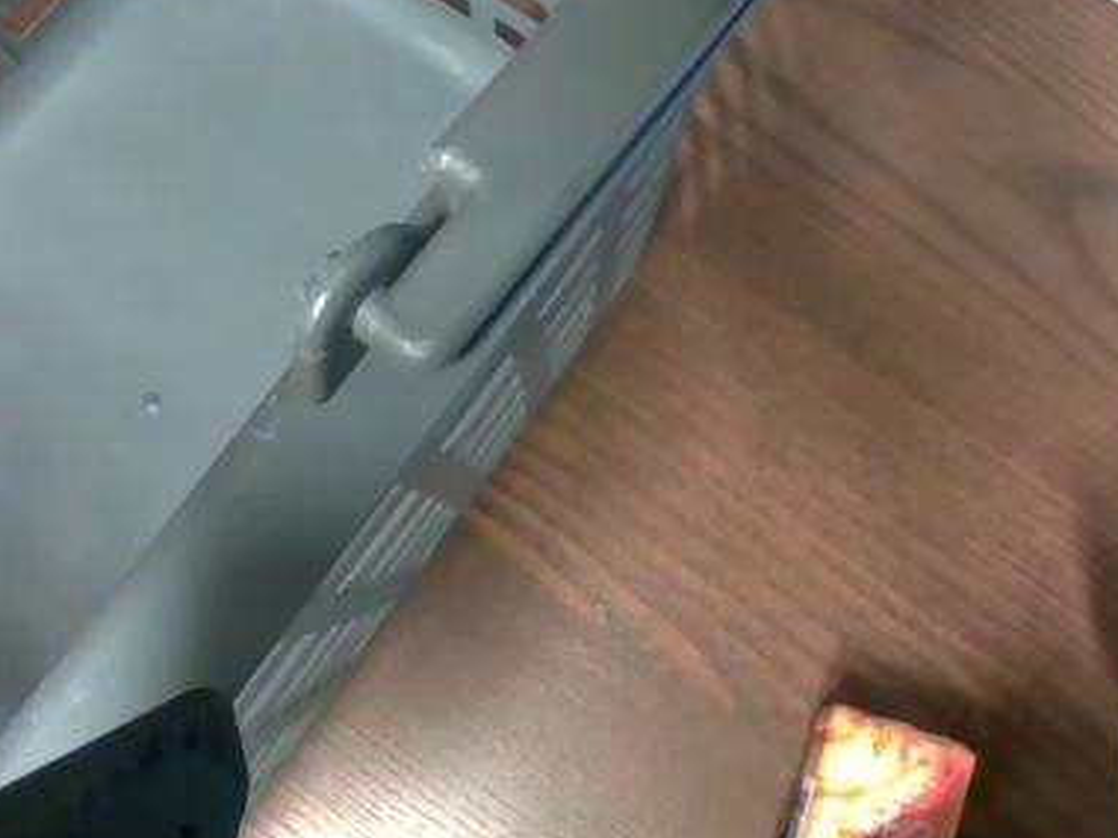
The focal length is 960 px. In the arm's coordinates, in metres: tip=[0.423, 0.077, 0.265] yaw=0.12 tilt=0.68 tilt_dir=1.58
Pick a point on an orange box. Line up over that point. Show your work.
Orange box: at (889, 774)
Where the gripper would land: (622, 658)
Gap right in the picture ≈ 0.091 m
Gap up in the picture ≈ -0.037 m
Picture right, in the arm's axes = (cos(yaw), sin(yaw)) = (cos(0.12), sin(0.12)) = (0.993, 0.120)
Picture up, in the arm's axes = (-sin(yaw), cos(yaw)) = (-0.120, 0.993)
Move = gap right × picture right + gap up × picture up = 0.091 × (0.993, 0.120) + (-0.037) × (-0.120, 0.993) = (0.095, -0.026) m
Goal = tip + move = (0.423, 0.077) + (0.095, -0.026) = (0.518, 0.051) m
Length of the move = √(0.095² + (-0.026)²) = 0.098 m
Lined up before the move (within 0.02 m)? 0.098 ≥ 0.02, so no
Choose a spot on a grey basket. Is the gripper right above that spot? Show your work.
Grey basket: at (193, 231)
Where the gripper would land: (622, 658)
Gap right in the picture ≈ -0.174 m
Gap up in the picture ≈ 0.162 m
Picture right, in the arm's axes = (cos(yaw), sin(yaw)) = (cos(0.12), sin(0.12)) = (0.993, 0.120)
Picture up, in the arm's axes = (-sin(yaw), cos(yaw)) = (-0.120, 0.993)
Move = gap right × picture right + gap up × picture up = -0.174 × (0.993, 0.120) + 0.162 × (-0.120, 0.993) = (-0.192, 0.140) m
Goal = tip + move = (0.423, 0.077) + (-0.192, 0.140) = (0.231, 0.217) m
Length of the move = √((-0.192)² + 0.140²) = 0.238 m
Lined up (within 0.02 m)? 0.238 ≥ 0.02, so no
